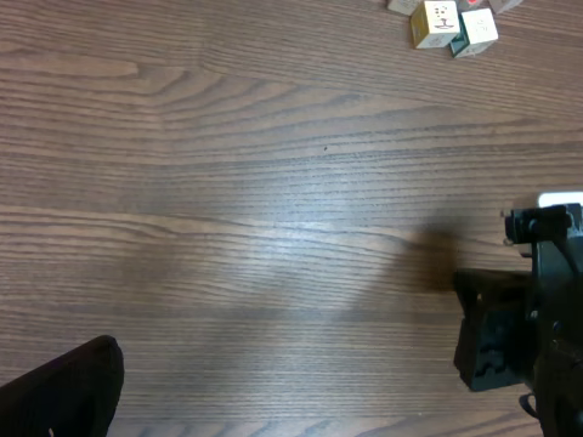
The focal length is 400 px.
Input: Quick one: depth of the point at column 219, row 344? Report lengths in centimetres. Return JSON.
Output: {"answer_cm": 32.0}
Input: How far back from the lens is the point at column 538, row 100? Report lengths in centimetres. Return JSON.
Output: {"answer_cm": 37.6}
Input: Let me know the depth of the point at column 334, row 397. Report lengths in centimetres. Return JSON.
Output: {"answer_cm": 32.9}
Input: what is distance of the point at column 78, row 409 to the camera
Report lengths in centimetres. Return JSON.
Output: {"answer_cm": 7.9}
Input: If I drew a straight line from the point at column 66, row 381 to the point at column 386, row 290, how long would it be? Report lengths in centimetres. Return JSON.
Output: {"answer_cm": 29.6}
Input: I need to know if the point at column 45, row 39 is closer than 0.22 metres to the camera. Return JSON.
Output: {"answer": false}
